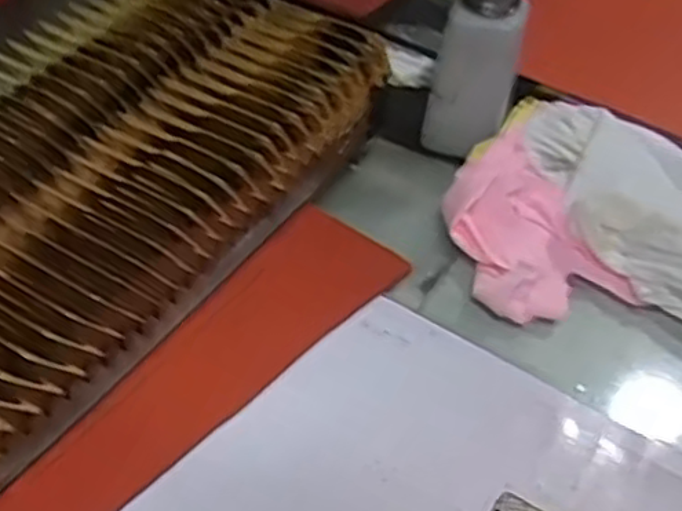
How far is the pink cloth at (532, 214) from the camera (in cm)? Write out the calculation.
Edge pixels: (515, 125), (634, 303)
Real span ≈ 13.9 cm
Apparent span = sqrt((634 - 515)^2 + (303 - 125)^2) = 214 px
Focal length ≈ 810 px
Depth = focal length * real span / apparent span = 810 * 13.9 / 214 = 52.6 cm
